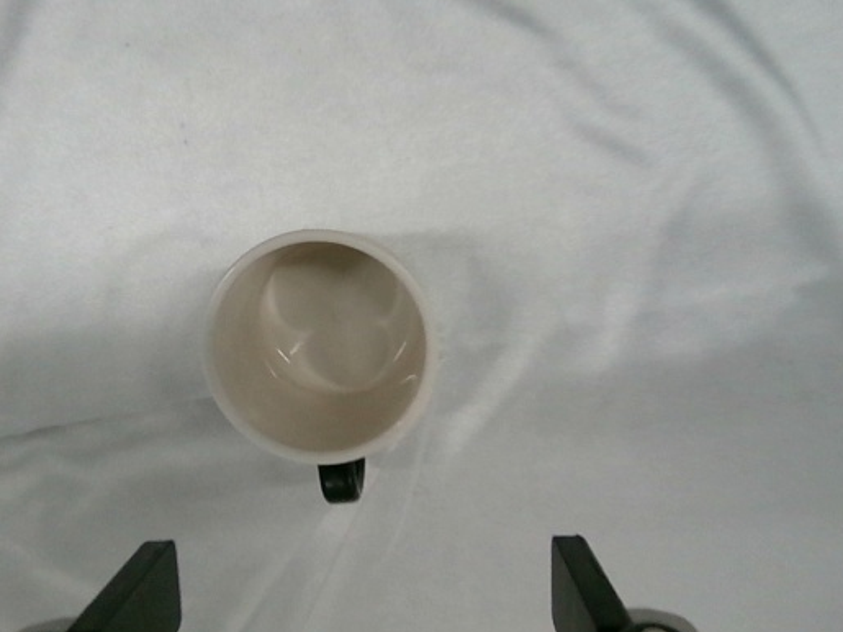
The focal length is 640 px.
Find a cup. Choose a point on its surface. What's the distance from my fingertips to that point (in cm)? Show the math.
Where the fingertips would meet: at (368, 547), depth ≈ 16.4 cm
Cup: at (320, 339), depth ≈ 32.3 cm
Ahead = object depth − fingertip depth = 32.3 − 16.4 = 15.9 cm
Right of the fingertips ≈ -3.5 cm
Down from the fingertips ≈ -4.8 cm
Total distance = √(ahead² + right² + down²) = √(15.9² + (-3.5)² + (-4.8)²) = 17.0 cm
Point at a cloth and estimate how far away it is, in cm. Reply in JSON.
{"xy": [632, 141], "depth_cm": 31.3}
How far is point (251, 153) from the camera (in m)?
0.311
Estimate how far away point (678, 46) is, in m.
0.306
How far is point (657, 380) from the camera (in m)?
0.332
